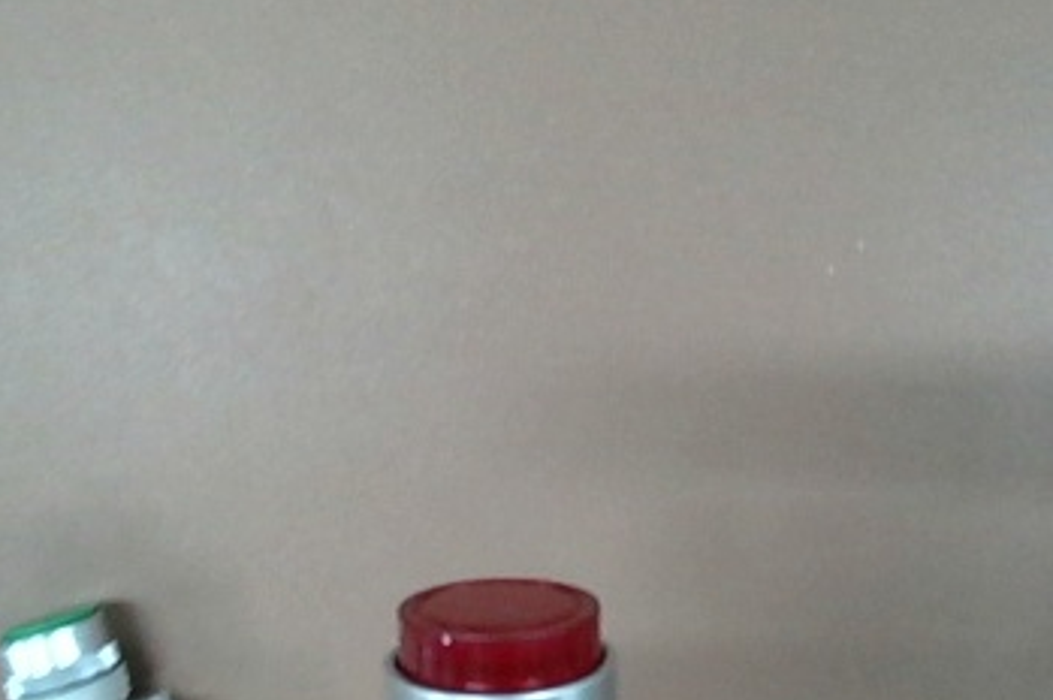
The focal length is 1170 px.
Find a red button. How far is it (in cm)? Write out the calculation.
Position in the image: (478, 638)
Edges: (402, 636), (598, 636)
Size in the image = 598 - 402 = 196 px
Actual size ≈ 2.2 cm
Distance from the camera = focal length * actual size / size in the image = 1170 * 2.2 / 196 = 13.1 cm
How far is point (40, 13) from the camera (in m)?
0.288
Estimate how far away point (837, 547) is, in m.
0.313
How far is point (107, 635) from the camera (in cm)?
30.3
